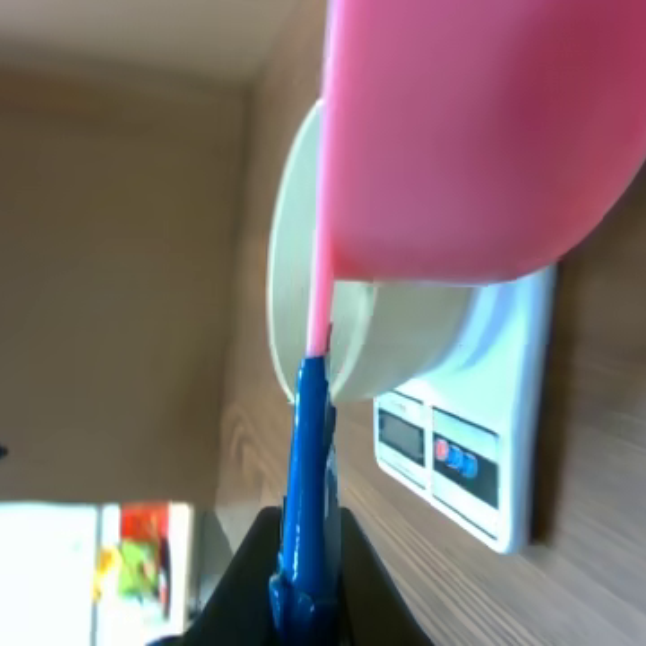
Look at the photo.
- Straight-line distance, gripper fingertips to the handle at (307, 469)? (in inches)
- It measures 1.0 in.
